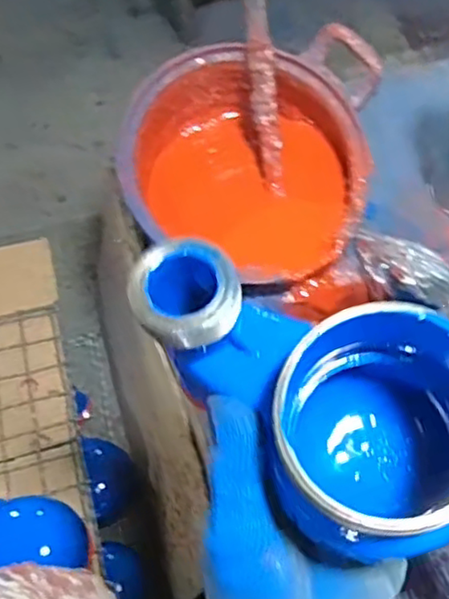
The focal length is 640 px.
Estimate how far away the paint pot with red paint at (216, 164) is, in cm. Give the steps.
Edge pixels: (247, 46), (247, 287)
Real size ≈ 21.1 cm
Apparent size = 287 - 46 = 241 px
Distance from the camera = focal length × real size / apparent size = 640 × 21.1 / 241 = 56.0 cm
